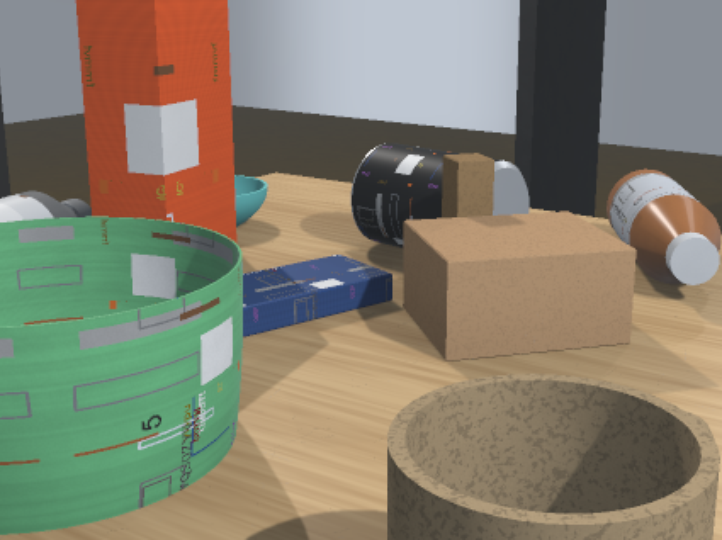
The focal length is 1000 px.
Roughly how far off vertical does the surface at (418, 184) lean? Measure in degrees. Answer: 33 deg.
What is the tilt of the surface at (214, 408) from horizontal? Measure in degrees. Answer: 85 deg.
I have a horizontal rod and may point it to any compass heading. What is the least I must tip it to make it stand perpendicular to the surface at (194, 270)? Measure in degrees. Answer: 2 deg.
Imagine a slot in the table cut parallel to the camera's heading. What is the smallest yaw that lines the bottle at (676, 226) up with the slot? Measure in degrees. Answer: 4 deg.
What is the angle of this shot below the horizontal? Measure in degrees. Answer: 17 deg.
